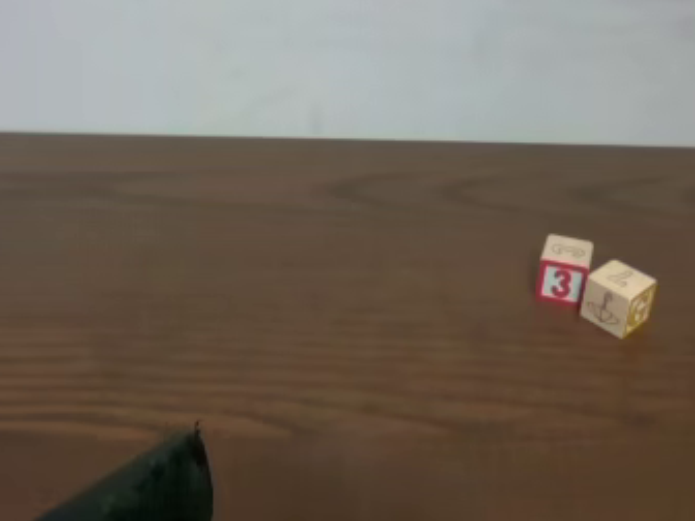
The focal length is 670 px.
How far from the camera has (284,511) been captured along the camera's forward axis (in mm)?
293

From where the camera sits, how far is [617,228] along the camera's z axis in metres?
0.474

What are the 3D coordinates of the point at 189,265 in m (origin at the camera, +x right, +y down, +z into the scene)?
(-0.098, 0.003, 0.453)

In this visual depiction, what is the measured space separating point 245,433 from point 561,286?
0.647ft

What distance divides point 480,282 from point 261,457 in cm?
17.8

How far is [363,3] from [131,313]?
30.5 cm

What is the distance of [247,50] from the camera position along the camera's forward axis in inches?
22.67

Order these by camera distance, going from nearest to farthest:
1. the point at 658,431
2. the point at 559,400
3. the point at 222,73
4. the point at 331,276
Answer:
the point at 658,431
the point at 559,400
the point at 331,276
the point at 222,73

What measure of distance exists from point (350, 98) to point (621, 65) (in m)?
0.240

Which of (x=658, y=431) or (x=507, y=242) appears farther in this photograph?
(x=507, y=242)

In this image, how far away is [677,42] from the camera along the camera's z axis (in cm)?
53.9

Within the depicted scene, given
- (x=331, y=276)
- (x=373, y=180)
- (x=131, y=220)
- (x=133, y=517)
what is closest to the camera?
(x=133, y=517)

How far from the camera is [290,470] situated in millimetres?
311

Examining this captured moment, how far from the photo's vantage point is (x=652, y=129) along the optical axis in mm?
583

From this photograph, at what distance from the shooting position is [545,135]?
59.5cm

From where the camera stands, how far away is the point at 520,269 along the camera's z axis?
433 millimetres

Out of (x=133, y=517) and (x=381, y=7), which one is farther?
(x=381, y=7)

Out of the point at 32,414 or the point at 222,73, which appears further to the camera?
the point at 222,73

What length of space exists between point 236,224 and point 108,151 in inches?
6.97

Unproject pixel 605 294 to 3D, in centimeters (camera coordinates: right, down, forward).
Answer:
(14.6, 2.0, 36.6)

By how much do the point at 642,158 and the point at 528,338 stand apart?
29.1 centimetres

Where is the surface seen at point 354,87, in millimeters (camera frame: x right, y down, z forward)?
(8, -150, 586)

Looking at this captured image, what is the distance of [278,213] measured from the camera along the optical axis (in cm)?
50.7
